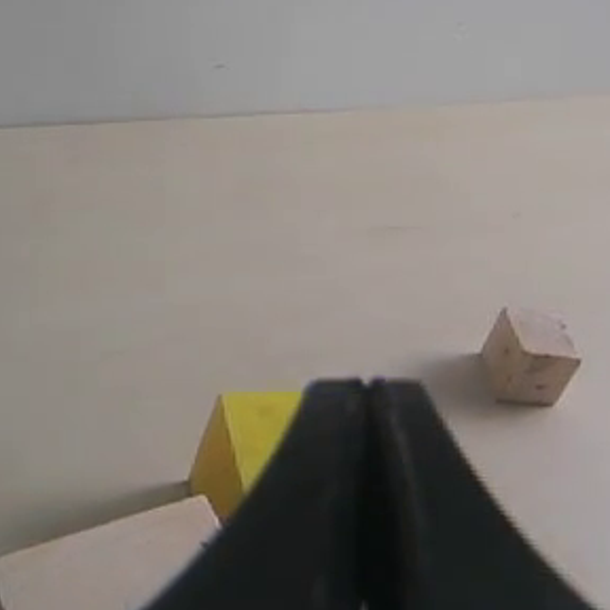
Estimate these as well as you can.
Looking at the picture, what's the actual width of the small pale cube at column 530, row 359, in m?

Something like 0.058 metres.

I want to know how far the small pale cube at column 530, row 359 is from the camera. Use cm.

It's roughly 59.4 centimetres from the lens.

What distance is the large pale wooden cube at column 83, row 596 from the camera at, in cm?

The depth is 34.5 centimetres.

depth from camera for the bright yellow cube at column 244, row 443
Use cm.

The camera is 44.0 centimetres from the bright yellow cube at column 244, row 443.

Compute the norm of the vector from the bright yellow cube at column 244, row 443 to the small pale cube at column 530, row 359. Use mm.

I'd say 212 millimetres.

